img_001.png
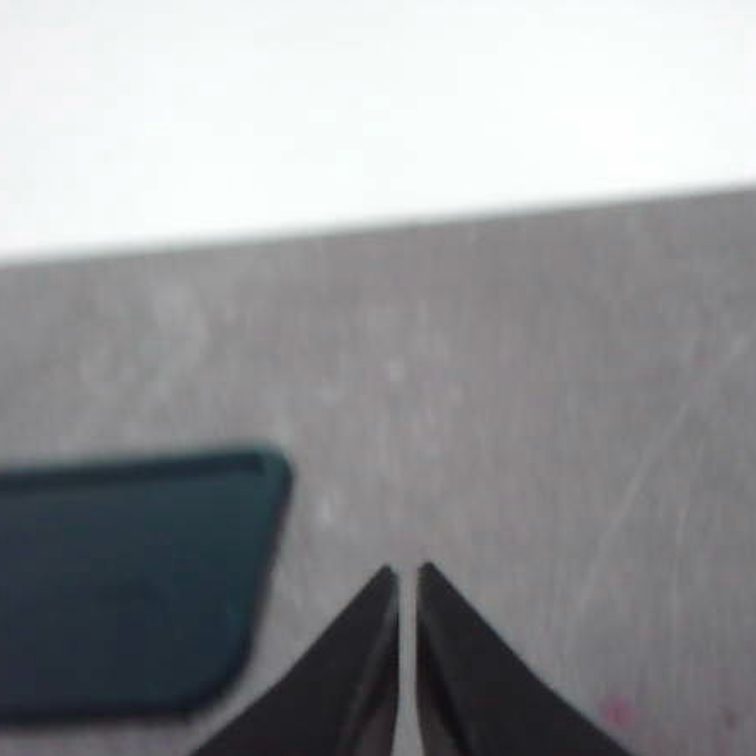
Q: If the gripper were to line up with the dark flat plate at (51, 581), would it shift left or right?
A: left
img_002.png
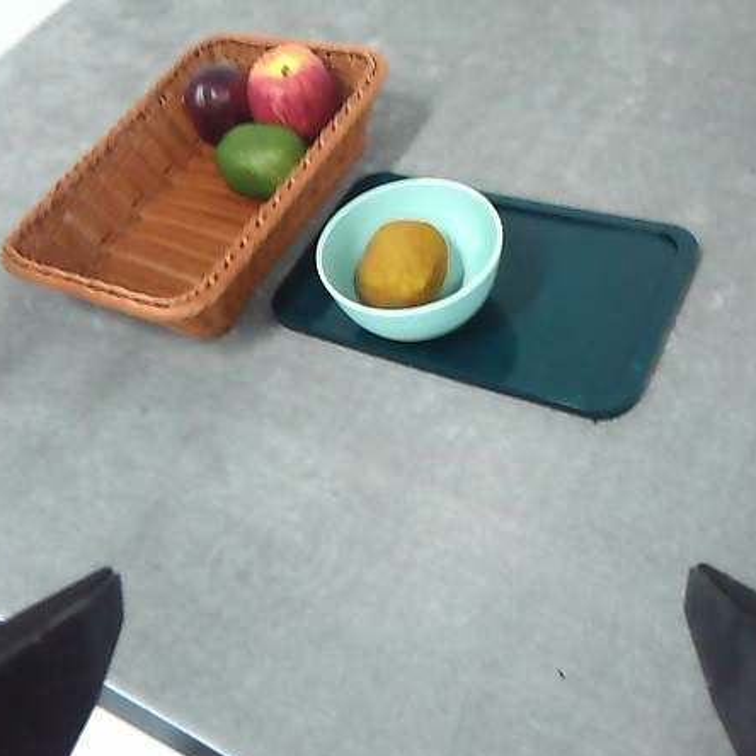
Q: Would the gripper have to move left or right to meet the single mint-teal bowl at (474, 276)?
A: right
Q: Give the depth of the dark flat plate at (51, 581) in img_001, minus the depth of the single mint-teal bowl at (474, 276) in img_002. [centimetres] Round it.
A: -15 cm
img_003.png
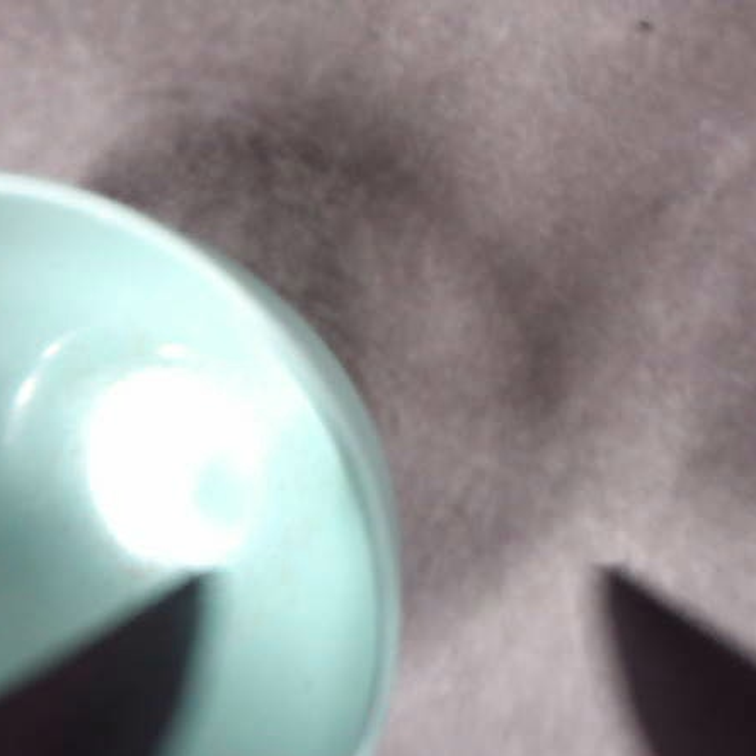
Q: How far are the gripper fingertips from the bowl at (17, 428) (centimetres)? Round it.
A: ~9 cm
